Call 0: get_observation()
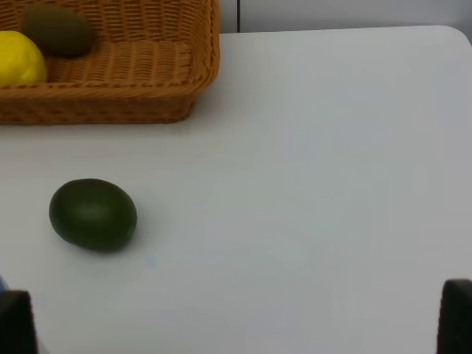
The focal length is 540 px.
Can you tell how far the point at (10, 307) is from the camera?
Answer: 10.6cm
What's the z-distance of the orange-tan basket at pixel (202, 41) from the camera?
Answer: 60.0cm
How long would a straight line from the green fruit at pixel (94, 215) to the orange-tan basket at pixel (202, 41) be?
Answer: 26.4cm
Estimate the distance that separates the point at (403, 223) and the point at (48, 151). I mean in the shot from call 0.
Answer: 34.5cm
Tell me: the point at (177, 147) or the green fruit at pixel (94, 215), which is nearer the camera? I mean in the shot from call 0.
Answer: the green fruit at pixel (94, 215)
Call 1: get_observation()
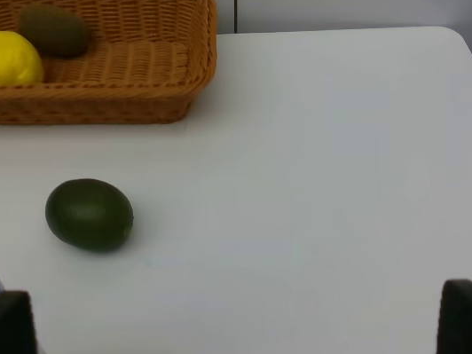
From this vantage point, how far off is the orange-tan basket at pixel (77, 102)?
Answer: 51.9cm
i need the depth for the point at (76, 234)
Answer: 42.6cm
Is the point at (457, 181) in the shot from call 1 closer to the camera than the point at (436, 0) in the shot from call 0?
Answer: yes
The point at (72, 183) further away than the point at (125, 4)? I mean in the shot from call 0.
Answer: no
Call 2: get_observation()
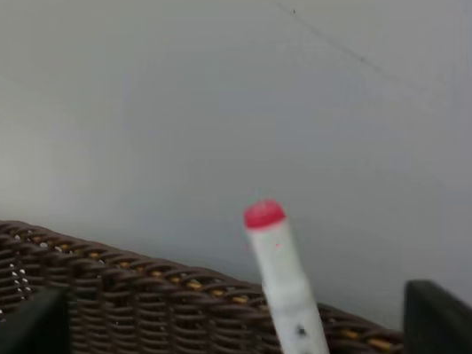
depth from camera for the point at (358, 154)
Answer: 25.8cm
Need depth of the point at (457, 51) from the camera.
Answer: 20.8cm
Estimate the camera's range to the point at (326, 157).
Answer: 26.9cm
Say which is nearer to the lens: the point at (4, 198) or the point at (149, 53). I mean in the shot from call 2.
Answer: the point at (149, 53)
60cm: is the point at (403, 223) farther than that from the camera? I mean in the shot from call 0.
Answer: no
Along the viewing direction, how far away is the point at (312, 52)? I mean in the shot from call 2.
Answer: 23.6cm
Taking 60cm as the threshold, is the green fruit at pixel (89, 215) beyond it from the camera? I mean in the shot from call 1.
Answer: no
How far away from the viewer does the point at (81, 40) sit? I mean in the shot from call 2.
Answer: 29.6cm
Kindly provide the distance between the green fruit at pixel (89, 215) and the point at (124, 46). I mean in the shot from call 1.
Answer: 30.9cm
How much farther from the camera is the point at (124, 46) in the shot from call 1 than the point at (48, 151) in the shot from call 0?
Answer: 12.7cm
